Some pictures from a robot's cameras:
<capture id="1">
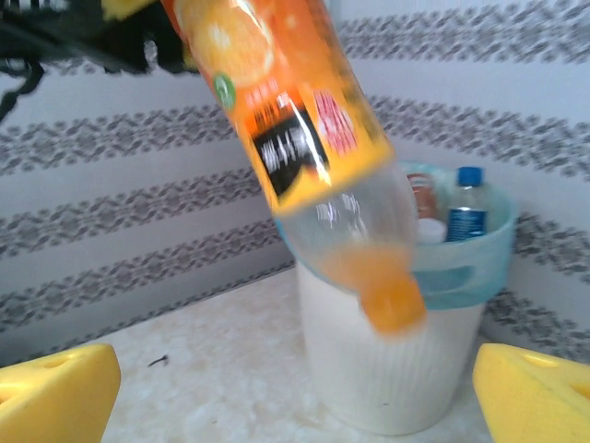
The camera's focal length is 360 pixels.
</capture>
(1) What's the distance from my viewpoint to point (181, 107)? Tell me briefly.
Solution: The z-distance from the camera to point (181, 107) is 65.2 cm.
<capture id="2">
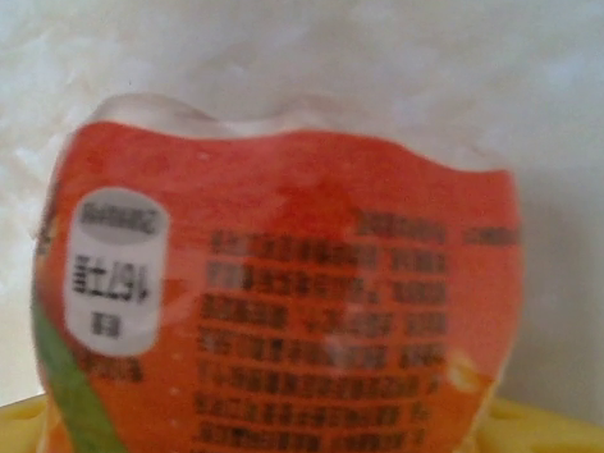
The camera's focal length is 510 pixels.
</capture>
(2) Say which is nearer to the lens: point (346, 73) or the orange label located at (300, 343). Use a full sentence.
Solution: When point (346, 73) and the orange label located at (300, 343) are compared by distance to the camera, the closer is the orange label located at (300, 343).
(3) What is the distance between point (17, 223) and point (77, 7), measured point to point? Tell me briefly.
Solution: From point (17, 223) to point (77, 7) it is 6.5 cm.
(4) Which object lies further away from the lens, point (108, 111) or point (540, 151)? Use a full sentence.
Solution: Of point (108, 111) and point (540, 151), the more remote from the camera is point (108, 111).
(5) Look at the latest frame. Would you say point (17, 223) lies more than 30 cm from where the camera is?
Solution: No.
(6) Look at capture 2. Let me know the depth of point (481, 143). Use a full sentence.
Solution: The estimated depth of point (481, 143) from the camera is 9.4 cm.
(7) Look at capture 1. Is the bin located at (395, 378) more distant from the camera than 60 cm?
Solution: No.
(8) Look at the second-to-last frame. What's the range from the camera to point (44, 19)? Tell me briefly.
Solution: The camera's distance to point (44, 19) comes out to 13.6 cm.
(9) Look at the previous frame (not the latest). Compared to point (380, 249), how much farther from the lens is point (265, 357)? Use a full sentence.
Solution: Point (265, 357) sits deeper in the scene than point (380, 249), by 43.9 cm.
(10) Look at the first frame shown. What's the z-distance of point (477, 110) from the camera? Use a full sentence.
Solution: Seen from the camera, point (477, 110) lies at a depth of 54.4 cm.
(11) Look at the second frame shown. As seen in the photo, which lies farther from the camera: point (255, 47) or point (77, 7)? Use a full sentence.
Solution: Measured from the camera, the farther of point (255, 47) and point (77, 7) is point (77, 7).
